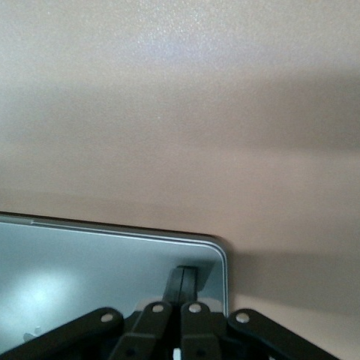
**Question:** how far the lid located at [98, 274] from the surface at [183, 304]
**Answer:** ~8.3 cm

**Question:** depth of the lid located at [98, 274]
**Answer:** ~18.8 cm

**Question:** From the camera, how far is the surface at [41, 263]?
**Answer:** ~20.2 cm

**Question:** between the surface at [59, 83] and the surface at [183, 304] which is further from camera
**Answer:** the surface at [59, 83]

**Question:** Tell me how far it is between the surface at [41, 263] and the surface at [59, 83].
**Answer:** ~11.9 cm

